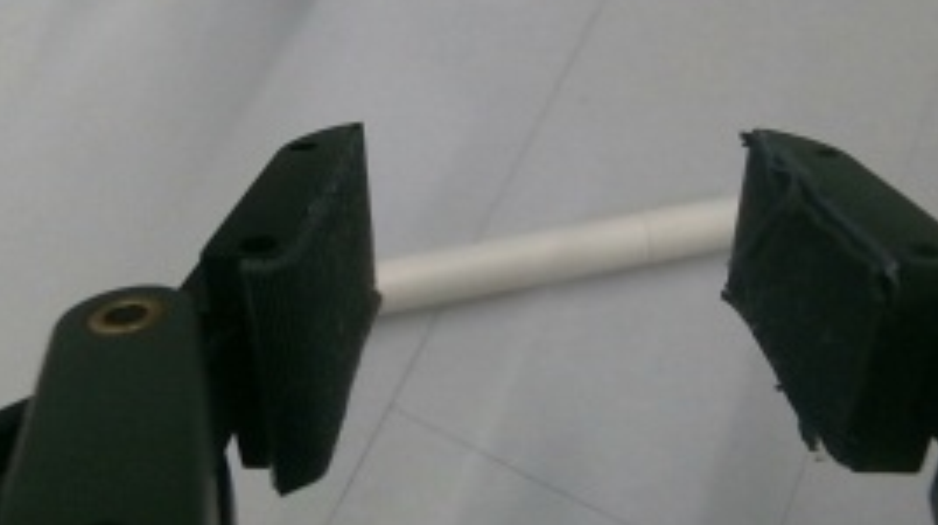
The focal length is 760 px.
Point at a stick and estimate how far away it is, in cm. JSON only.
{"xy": [551, 257], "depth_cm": 18.7}
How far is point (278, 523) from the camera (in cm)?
17.3
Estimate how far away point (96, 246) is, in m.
0.196
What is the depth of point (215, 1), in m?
0.217
